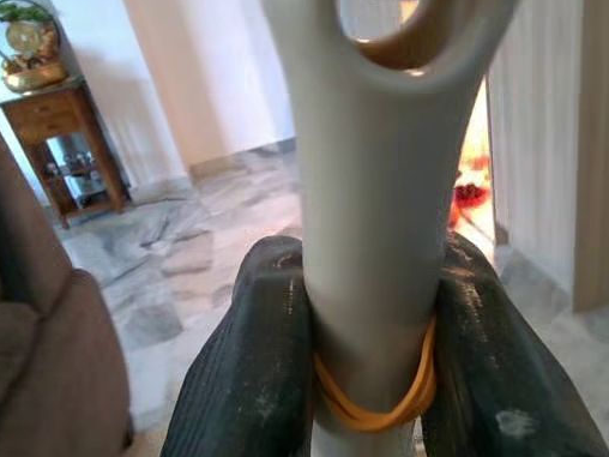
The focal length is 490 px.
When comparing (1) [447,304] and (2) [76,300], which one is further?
(2) [76,300]

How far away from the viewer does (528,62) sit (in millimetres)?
1087

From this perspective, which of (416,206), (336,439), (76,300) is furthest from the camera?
(76,300)

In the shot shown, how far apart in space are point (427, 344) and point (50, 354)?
2.955 ft

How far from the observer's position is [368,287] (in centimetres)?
6.5

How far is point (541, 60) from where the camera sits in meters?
1.03

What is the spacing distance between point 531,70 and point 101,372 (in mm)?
1110

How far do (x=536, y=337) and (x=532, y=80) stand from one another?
46.47 inches

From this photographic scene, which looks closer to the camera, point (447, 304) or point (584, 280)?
point (447, 304)

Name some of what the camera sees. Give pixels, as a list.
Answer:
- small brown wooden side table [65, 144]
- grey-white handle [375, 180]

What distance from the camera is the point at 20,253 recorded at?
861 mm

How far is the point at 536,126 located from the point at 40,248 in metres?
1.08

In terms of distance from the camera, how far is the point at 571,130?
97.6 cm

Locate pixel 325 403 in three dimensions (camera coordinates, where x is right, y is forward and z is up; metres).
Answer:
(0.003, 0.075, -0.027)

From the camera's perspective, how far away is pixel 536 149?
1.14 meters

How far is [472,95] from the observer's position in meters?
0.06

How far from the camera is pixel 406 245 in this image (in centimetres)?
6.2

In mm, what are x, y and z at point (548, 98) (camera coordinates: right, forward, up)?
(535, 1039, 284)
